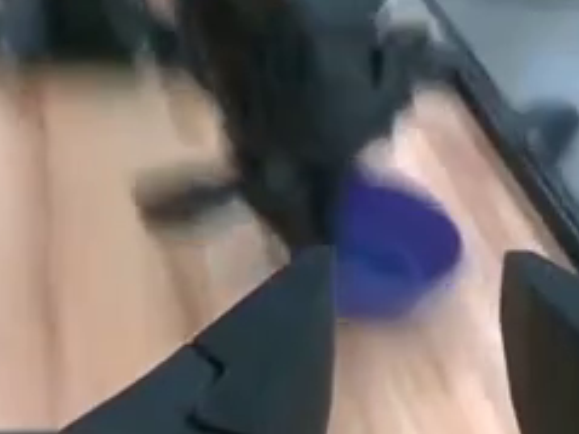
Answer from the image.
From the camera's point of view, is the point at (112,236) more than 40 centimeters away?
Yes.
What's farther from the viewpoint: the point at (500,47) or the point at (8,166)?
The point at (500,47).
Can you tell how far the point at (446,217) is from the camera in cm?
~54.4 centimeters.
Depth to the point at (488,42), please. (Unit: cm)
~300.7 centimeters.
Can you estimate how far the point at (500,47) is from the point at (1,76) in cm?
~264.0 centimeters.
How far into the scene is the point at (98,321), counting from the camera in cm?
~48.8 centimeters.
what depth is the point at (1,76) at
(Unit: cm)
~64.1 centimeters.
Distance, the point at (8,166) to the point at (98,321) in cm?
~15.0 centimeters.
